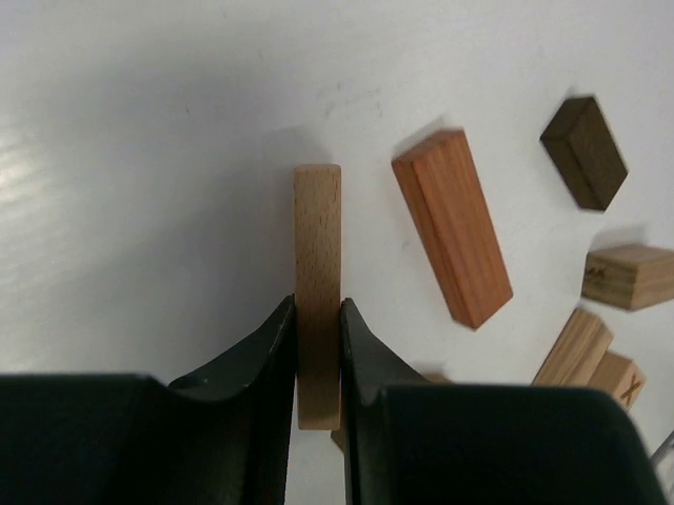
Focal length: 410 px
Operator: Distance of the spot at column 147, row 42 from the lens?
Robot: Maybe 5 inches.
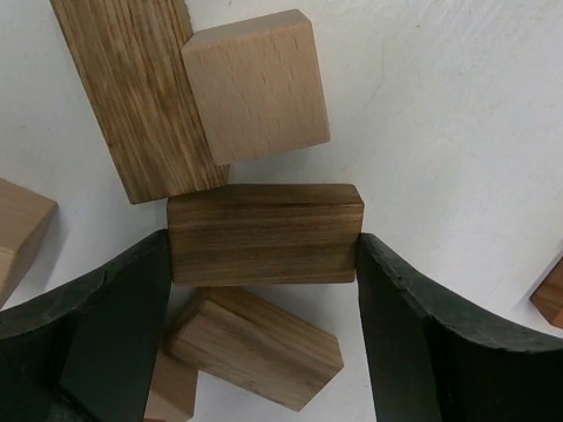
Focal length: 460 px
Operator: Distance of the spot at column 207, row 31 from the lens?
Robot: Maybe 5 inches.
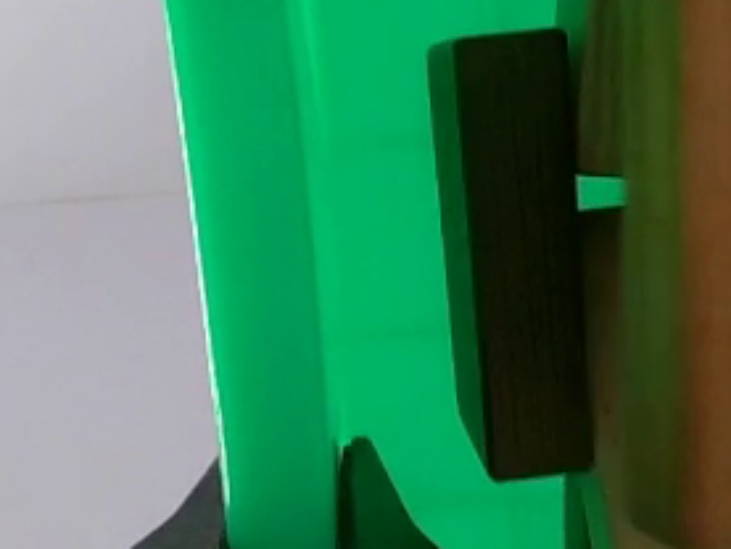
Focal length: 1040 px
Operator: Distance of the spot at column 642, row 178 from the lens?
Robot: Maybe 4 inches.
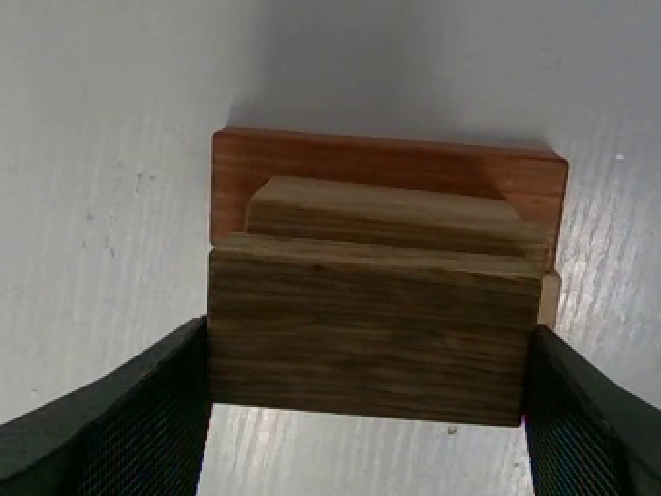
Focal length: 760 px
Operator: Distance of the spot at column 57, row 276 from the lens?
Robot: Maybe 9 inches.
